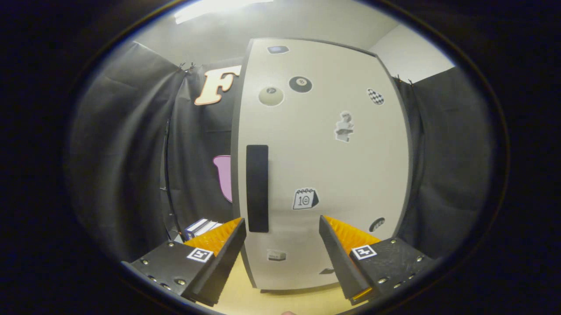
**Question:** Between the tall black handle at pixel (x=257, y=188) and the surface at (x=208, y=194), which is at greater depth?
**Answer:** the surface at (x=208, y=194)

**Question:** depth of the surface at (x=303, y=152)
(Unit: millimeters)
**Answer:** About 200 mm.

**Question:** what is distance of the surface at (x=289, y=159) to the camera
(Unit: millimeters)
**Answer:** Maybe 200 mm.

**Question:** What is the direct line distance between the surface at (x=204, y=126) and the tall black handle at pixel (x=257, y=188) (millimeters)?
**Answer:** The distance is about 631 mm.

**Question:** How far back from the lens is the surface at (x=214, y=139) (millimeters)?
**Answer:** It's about 638 mm away.

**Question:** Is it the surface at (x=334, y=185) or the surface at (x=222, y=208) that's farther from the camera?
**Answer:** I'd go with the surface at (x=222, y=208).

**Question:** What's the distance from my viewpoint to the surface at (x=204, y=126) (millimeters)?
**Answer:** About 634 mm.

